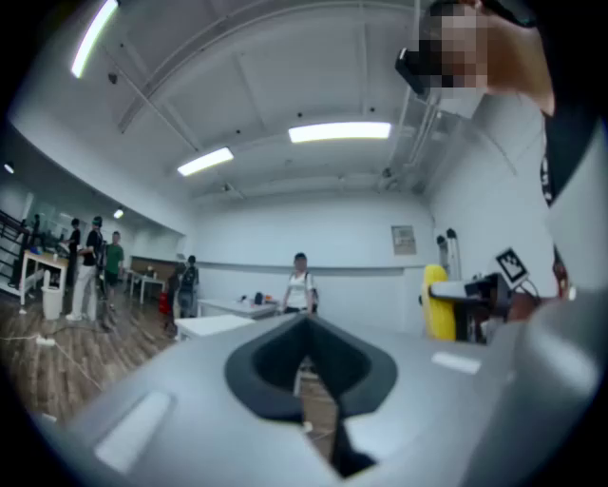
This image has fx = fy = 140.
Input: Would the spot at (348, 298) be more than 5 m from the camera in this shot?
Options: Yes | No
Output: No
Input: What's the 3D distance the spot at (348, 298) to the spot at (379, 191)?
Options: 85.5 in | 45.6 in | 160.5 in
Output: 85.5 in
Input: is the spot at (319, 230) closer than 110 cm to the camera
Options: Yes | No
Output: No
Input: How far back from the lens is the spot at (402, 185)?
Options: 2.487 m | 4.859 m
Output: 2.487 m
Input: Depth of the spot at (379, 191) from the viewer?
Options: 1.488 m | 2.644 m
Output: 2.644 m
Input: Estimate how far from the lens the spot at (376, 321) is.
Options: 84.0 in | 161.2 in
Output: 84.0 in
